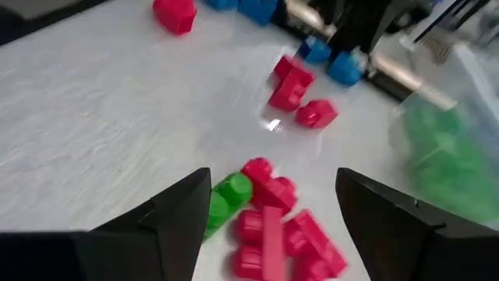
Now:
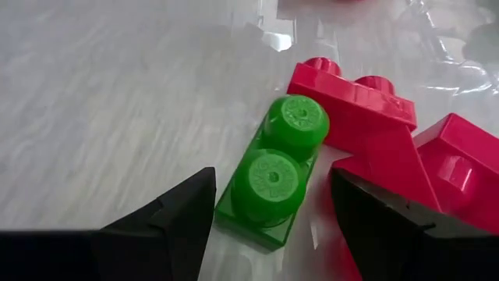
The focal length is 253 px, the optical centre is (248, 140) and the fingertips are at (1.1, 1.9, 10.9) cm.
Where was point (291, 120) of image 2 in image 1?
[235, 186]
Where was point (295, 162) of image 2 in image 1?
[229, 205]
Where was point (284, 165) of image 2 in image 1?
[223, 203]
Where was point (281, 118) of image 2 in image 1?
[230, 184]
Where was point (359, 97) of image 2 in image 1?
[273, 187]
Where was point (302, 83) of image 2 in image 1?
[248, 171]
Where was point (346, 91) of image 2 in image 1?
[268, 182]
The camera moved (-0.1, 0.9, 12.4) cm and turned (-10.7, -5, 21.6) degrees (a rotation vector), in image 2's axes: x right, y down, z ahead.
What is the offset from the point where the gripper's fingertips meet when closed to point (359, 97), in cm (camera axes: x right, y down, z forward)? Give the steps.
Same point in image 1: (273, 187)
Lens distortion: small
With the camera's turn undone = (273, 187) rotated by (10.7, 5, -21.6) degrees = (301, 124)
Shift in x = 301 − 359 = -58 px
Pixels from centre = 301 − 248 = 53 px
Depth = (focal length × move right − pixels from centre × move ahead) / shift = (253 × (-0.1) − 53 × 12.4) / (-58) = (-25.3 − 657.2) / (-58) = -682.5 / (-58) = 11.8 cm
Right of the camera = (x − centre x) × depth / focal length = (359 − 248) × 11.8 / 253 = 5.2 cm
Down from the camera = (y − centre y) × depth / focal length = (97 − 140) × 11.8 / 253 = -2.0 cm
From the fingertips = (right, down, depth) − fingertips = (5.2, -2.0, 11.8) − (1.1, 1.9, 10.9) = (4.1, -3.9, 0.9) cm
If I closed now, would that point be between the fingertips? no
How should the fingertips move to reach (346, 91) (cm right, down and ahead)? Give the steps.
Same point in image 1: (268, 182)
Lens distortion: small
With the camera's turn undone = (268, 182) rotated by (10.7, 5, -21.6) degrees = (295, 121)
Shift in x = 295 − 346 = -51 px
Pixels from centre = 295 − 248 = 47 px
Depth = (focal length × move right − pixels from centre × move ahead) / shift = (253 × (-0.1) − 47 × 12.4) / (-51) = (-25.3 − 582.8) / (-51) = -608.1 / (-51) = 11.9 cm
Right of the camera = (x − centre x) × depth / focal length = (346 − 248) × 11.9 / 253 = 4.6 cm
Down from the camera = (y − centre y) × depth / focal length = (91 − 140) × 11.9 / 253 = -2.3 cm
From the fingertips = (right, down, depth) − fingertips = (4.6, -2.3, 11.9) − (1.1, 1.9, 10.9) = (3.5, -4.2, 1.0) cm
If I closed now, would that point be between the fingertips? no
